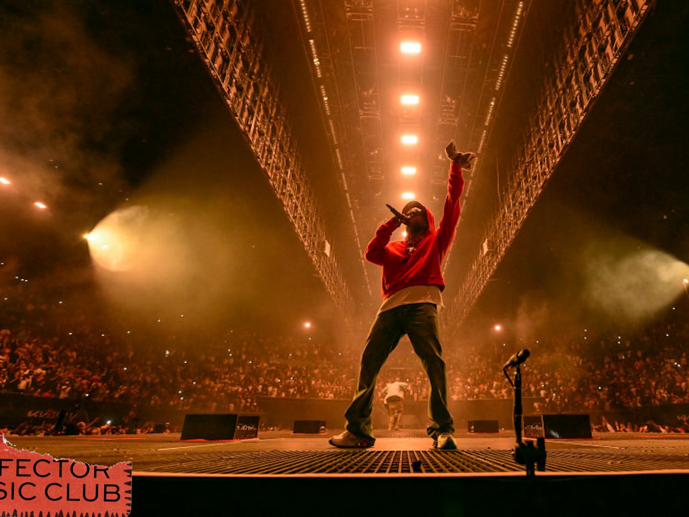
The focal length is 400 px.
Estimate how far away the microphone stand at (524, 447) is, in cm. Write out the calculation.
Opposite edges: (514, 365), (533, 477)
Actual span ≈ 36.8 cm
Span in pixels = √((533 - 514)² + (477 - 365)²) = 114 px
Distance from the camera = focal length × actual span / span in pixels = 400 × 36.8 / 114 = 129.1 cm
